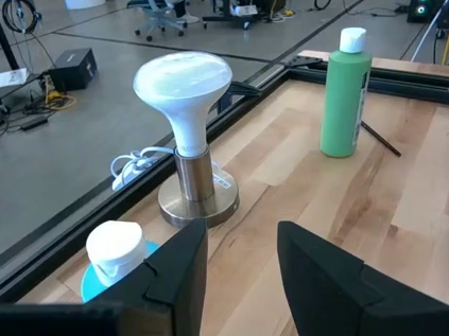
L/R offset from the fingertips to the teal bottle at pixel (350, 59) - Right by 15cm.
forward gap from the fingertips along the gripper's pointing direction to the teal bottle at pixel (350, 59) - 32cm.
Cam-frame TCP up/down to face the teal bottle at pixel (350, 59) - Up.
